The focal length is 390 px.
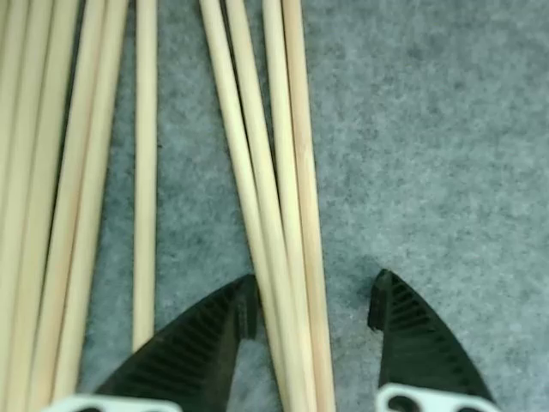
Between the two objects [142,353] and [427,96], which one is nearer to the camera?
[142,353]

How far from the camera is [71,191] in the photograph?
0.10 m

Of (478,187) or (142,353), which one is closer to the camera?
(142,353)

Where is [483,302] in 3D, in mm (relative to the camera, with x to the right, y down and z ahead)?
(64, 31, 124)

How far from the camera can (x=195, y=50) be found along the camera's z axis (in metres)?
0.11

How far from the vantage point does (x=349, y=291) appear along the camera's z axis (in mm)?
118

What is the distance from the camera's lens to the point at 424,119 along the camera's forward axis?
0.398ft

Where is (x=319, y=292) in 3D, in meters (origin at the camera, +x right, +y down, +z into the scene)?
(0.011, 0.025, 0.114)

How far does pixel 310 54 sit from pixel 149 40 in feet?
0.15

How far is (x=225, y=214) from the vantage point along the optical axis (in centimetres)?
11.4

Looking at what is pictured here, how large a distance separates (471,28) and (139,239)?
0.394ft

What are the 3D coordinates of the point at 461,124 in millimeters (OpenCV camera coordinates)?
(56, -26, 123)

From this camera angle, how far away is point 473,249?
0.12 meters

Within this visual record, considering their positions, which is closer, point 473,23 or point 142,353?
point 142,353

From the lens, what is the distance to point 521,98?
12.6cm

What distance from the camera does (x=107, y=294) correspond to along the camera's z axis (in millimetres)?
110

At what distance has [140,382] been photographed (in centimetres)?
8.0

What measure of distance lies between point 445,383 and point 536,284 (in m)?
0.07

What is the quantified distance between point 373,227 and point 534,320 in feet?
0.21

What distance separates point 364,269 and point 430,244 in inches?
0.89

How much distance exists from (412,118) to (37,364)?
12.8cm
